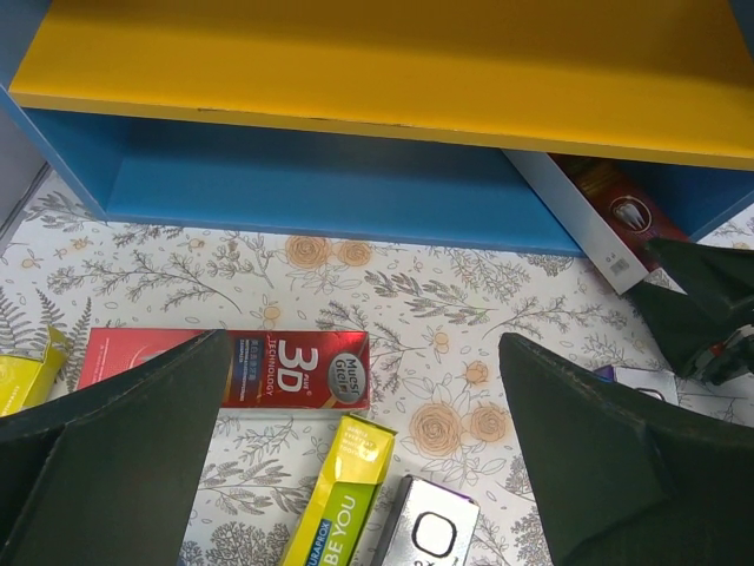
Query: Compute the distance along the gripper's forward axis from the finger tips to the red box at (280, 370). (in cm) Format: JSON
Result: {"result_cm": 7.7}
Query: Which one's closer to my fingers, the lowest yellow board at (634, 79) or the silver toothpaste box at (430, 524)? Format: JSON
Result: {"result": "silver toothpaste box"}
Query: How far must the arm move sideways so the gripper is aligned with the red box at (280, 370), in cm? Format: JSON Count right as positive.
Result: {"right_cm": -5.9}
